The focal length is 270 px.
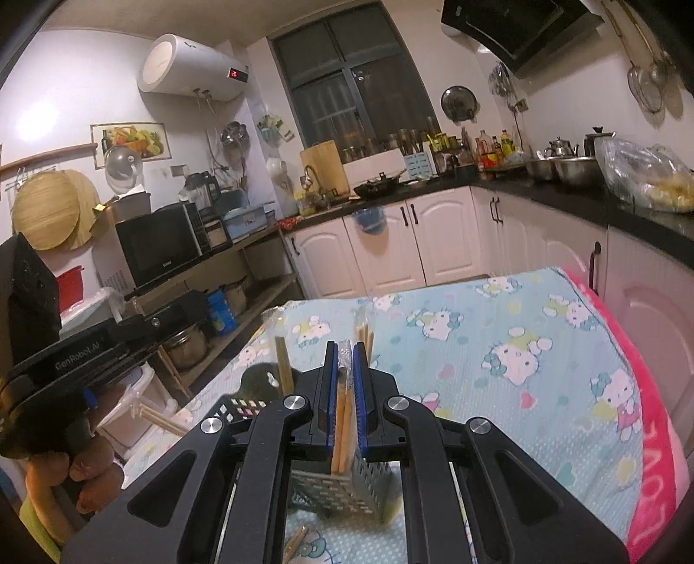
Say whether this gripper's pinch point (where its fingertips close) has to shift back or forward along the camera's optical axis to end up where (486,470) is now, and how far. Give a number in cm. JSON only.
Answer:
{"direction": "back", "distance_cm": 8.2}

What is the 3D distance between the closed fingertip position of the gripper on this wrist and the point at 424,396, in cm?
24.9

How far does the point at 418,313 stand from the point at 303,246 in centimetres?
135.0

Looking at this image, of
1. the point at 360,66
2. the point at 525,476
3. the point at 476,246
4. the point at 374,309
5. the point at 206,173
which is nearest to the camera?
the point at 525,476

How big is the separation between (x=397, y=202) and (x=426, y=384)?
1352mm

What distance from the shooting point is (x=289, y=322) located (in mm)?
680

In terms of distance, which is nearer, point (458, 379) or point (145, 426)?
point (458, 379)

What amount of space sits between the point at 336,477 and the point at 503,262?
4.132ft

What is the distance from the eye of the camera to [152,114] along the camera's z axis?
1089 millimetres

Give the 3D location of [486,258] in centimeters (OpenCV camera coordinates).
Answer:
(86.3, -16.0, 145.4)

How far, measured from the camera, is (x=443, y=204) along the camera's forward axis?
1457 mm

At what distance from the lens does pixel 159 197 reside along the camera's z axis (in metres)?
1.22

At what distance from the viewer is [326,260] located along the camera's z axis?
177.4cm

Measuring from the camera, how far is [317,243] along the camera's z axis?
1.74 meters

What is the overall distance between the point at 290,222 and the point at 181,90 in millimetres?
1261

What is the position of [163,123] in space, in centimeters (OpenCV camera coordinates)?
(-118.2, -105.3, 119.3)

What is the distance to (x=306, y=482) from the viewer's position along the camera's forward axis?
168 mm

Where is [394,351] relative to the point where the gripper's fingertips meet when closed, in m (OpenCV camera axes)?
(0.084, 0.077, 0.313)

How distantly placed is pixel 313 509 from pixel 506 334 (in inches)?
14.76

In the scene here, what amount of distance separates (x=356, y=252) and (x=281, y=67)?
1.92 metres

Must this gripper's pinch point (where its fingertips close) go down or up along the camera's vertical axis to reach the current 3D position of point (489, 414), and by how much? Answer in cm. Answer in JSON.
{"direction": "down", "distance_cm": 11.6}

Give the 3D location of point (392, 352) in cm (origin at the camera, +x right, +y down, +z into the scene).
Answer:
(8.1, 11.5, 44.1)

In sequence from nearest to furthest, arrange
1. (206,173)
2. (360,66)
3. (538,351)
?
(538,351)
(206,173)
(360,66)

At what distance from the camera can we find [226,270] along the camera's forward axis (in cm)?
168.7

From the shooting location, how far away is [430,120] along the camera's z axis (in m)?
1.73

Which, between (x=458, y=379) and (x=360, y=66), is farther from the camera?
(x=360, y=66)

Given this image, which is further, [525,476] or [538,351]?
[538,351]
